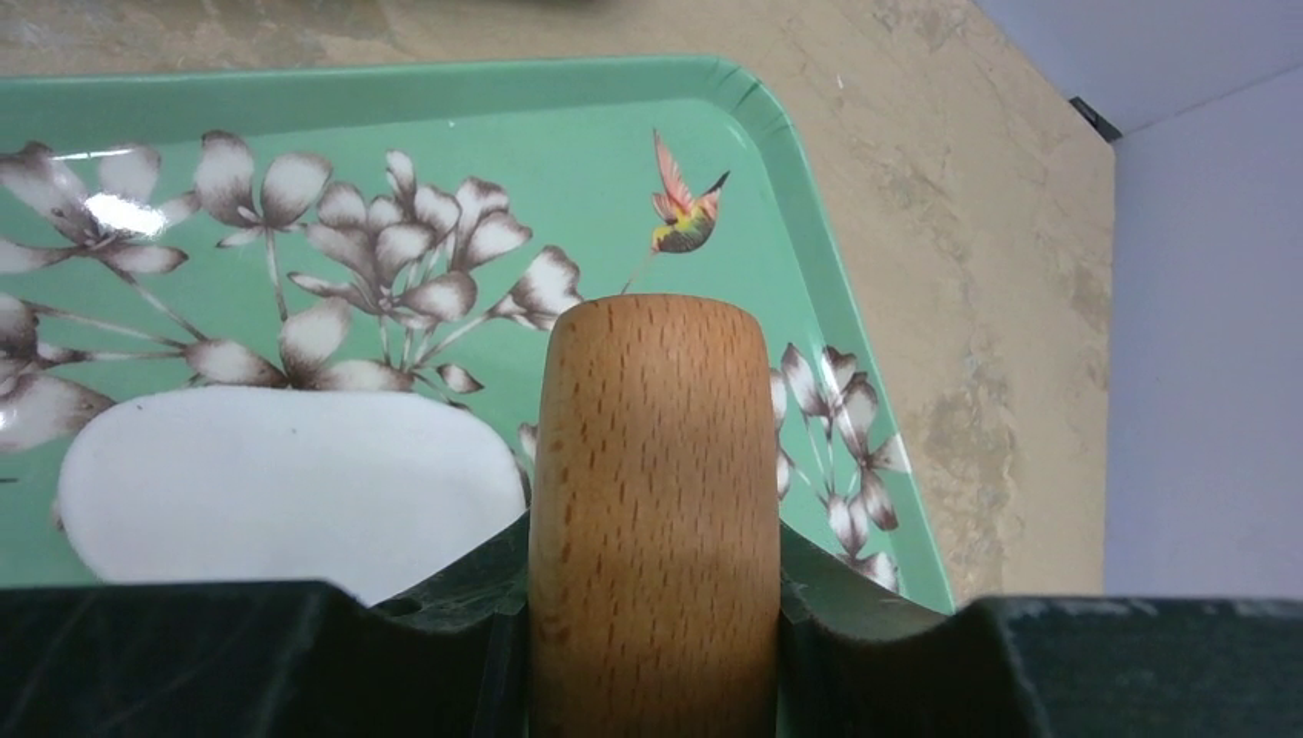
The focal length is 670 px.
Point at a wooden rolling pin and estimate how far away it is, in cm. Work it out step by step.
Location: (653, 514)
Endpoints: (532, 516), (778, 516)
Size in the image = 778 - 532 = 246 px
Actual size ≈ 3.4 cm
Depth = focal length · actual size / size in the image = 670 · 3.4 / 246 = 9.3 cm
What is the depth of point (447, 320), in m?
0.22
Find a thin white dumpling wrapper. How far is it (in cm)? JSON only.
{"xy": [232, 483], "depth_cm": 17.7}
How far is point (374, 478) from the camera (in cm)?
19.6
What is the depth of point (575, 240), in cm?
24.9
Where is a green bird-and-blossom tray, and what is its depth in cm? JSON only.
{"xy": [328, 229], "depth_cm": 20.3}
